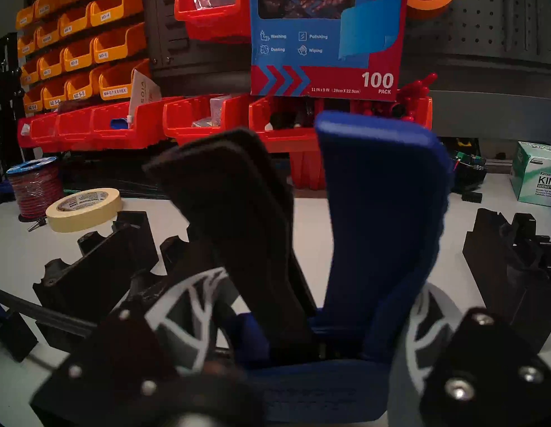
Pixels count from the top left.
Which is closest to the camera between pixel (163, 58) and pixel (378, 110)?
Should be pixel (378, 110).
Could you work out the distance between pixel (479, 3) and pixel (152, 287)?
My estimate is 617 mm.
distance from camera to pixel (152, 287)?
Approximately 177 mm.
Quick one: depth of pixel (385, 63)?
Maybe 282 mm.
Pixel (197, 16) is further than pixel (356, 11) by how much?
Pixel (197, 16) sits 84 mm further back.
